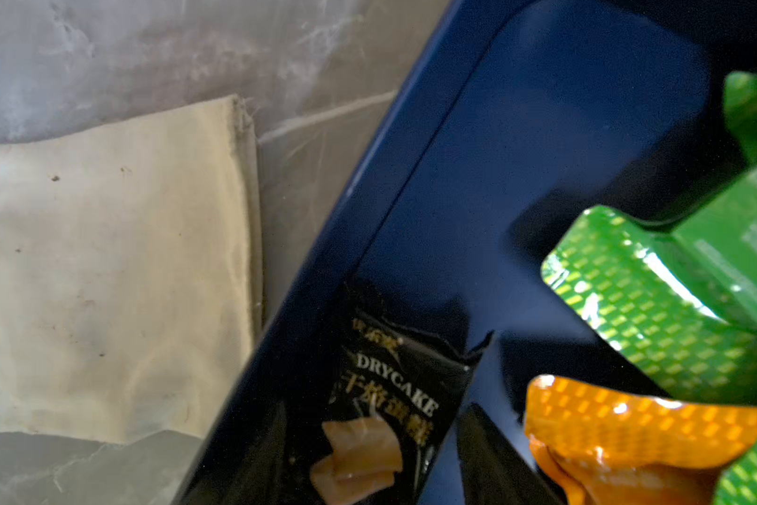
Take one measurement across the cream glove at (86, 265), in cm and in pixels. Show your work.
True size: about 13.2 cm
Edge pixels: (86, 130), (86, 439)
Size in pixels = 439 - 130 = 309 px
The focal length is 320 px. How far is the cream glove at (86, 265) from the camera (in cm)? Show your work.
Depth = focal length * true size / size in pixels = 320 * 13.2 / 309 = 13.7 cm
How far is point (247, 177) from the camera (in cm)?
12.0
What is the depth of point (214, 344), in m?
0.126
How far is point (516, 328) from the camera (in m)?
0.104
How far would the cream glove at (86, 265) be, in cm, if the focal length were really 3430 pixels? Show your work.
Depth = focal length * true size / size in pixels = 3430 * 13.2 / 309 = 146.5 cm
